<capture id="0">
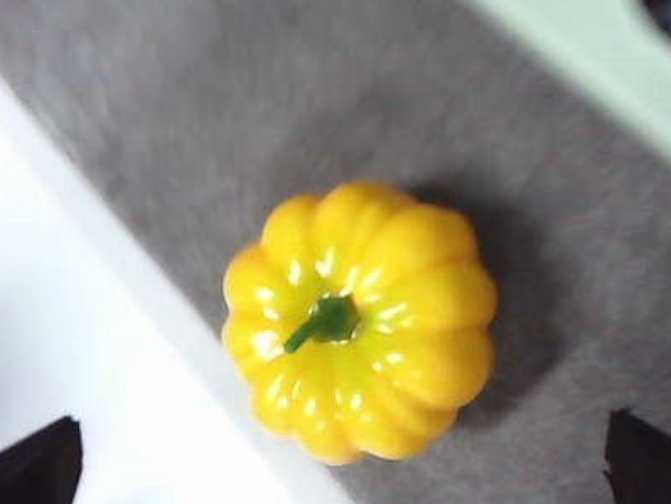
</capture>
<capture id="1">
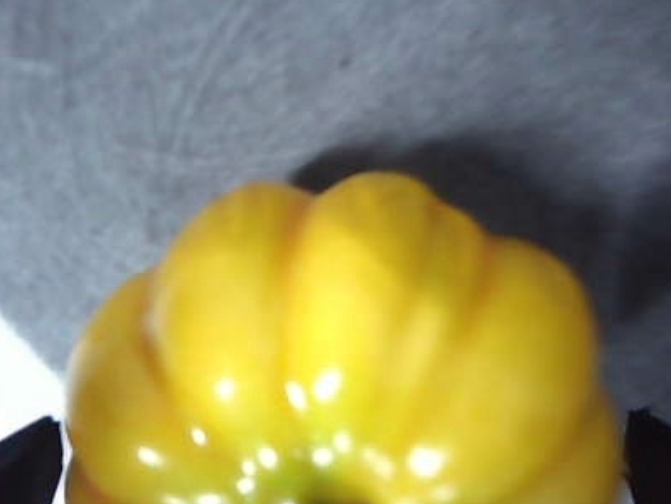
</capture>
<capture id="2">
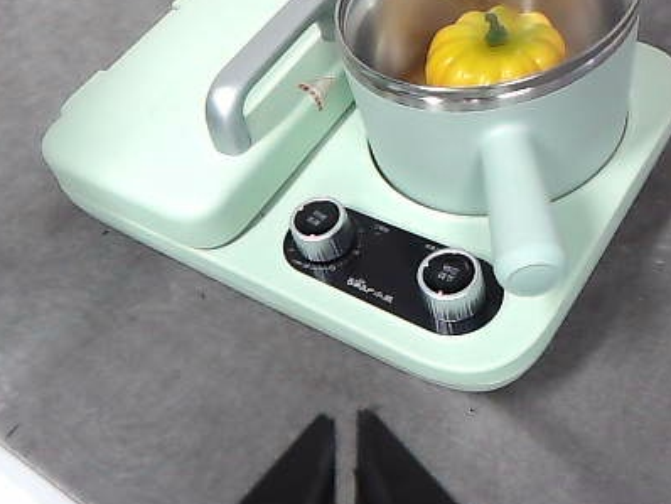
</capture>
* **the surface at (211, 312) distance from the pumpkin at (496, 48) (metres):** 0.241
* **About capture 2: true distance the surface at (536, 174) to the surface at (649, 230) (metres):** 0.139
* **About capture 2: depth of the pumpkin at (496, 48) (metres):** 0.428
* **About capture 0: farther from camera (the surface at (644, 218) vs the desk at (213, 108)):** desk at (213, 108)
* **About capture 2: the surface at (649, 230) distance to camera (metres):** 0.456
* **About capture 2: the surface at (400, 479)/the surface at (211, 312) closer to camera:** surface at (400, 479)
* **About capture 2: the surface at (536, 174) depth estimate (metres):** 0.357
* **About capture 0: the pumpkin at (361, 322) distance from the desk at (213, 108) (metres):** 0.124
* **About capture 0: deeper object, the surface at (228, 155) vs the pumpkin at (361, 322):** surface at (228, 155)
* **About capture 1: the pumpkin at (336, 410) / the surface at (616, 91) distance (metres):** 0.071
